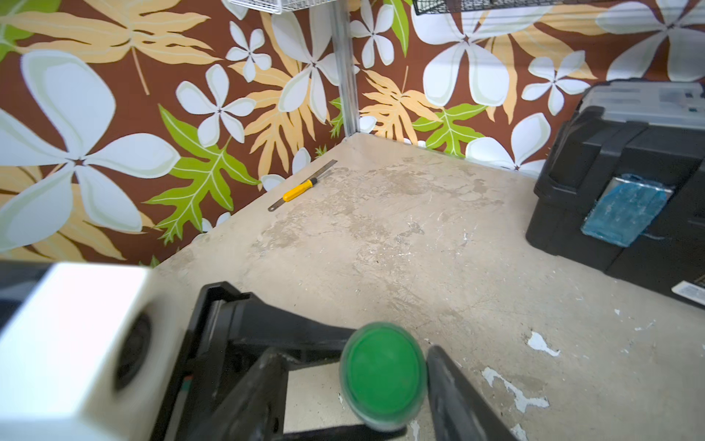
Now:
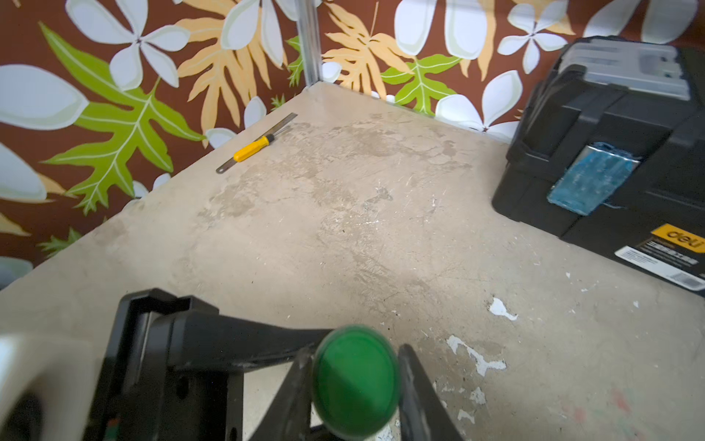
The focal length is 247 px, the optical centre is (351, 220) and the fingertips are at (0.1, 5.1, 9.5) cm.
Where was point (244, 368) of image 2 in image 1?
[288, 363]
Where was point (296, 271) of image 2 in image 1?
[334, 297]
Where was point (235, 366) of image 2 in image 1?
[280, 356]
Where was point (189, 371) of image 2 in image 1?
[243, 350]
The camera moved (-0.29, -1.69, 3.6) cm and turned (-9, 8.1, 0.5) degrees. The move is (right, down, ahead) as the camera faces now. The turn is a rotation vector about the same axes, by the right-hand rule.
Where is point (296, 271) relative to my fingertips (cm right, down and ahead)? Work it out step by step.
Same point in image 1: (334, 297)
Lens distortion: small, but non-square pixels can throw off triangulation
Depth by eye ~ 34.2 cm
Right of the camera ~ -7.5 cm
Down from the camera ~ 6.6 cm
From the fingertips = (right, down, depth) - fingertips = (-7.5, 6.6, 34.2) - (0.1, 5.1, 9.5) = (-7.6, 1.5, 24.7) cm
If I closed now, would that point be between the fingertips? no
